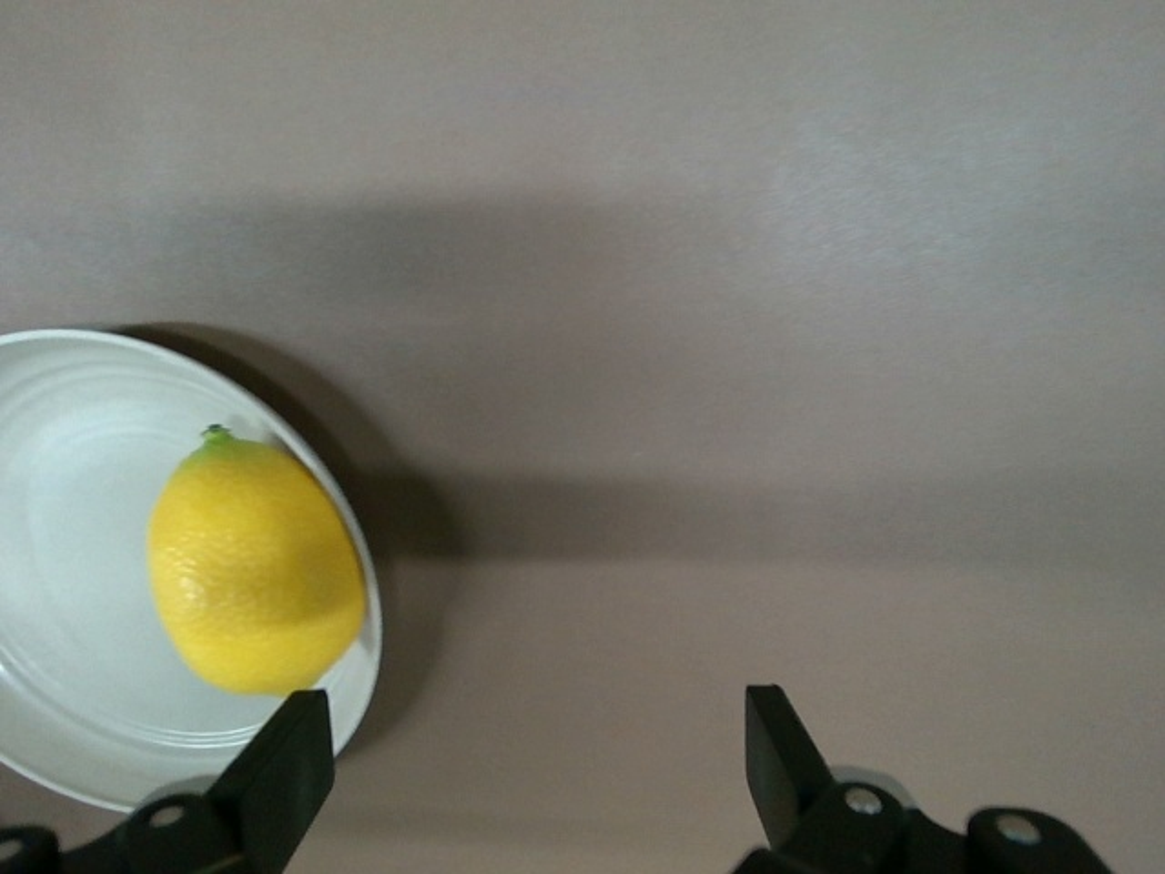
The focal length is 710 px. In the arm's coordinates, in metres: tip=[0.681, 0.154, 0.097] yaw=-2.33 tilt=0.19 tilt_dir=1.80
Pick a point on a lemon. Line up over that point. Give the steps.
Lemon: pixel (257, 583)
Where the gripper would land: (585, 521)
Offset right in the image ≈ -0.101 m
Offset up in the image ≈ -0.004 m
Image right, in the arm's axes = (cos(yaw), sin(yaw)) = (cos(-2.33), sin(-2.33)) = (-0.688, -0.725)
Image up, in the arm's axes = (-sin(yaw), cos(yaw)) = (0.725, -0.688)
Move = offset right × image right + offset up × image up = -0.101 × (-0.688, -0.725) + (-0.004) × (0.725, -0.688) = (0.067, 0.076) m
Target = tip + move = (0.681, 0.154) + (0.067, 0.076) = (0.748, 0.230) m
Length of the move = √(0.067² + 0.076²) = 0.101 m
Lined up before the move (within 0.02 m)? 0.101 ≥ 0.02, so no
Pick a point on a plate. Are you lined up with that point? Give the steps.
Plate: pixel (106, 720)
Where the gripper would land: (585, 521)
Offset right in the image ≈ -0.209 m
Offset up in the image ≈ -0.096 m
Image right, in the arm's axes = (cos(yaw), sin(yaw)) = (cos(-2.33), sin(-2.33)) = (-0.688, -0.725)
Image up, in the arm's axes = (-sin(yaw), cos(yaw)) = (0.725, -0.688)
Move = offset right × image right + offset up × image up = -0.209 × (-0.688, -0.725) + (-0.096) × (0.725, -0.688) = (0.074, 0.218) m
Target = tip + move = (0.681, 0.154) + (0.074, 0.218) = (0.755, 0.372) m
Length of the move = √(0.074² + 0.218²) = 0.230 m
Lined up (within 0.02 m)? 0.230 ≥ 0.02, so no
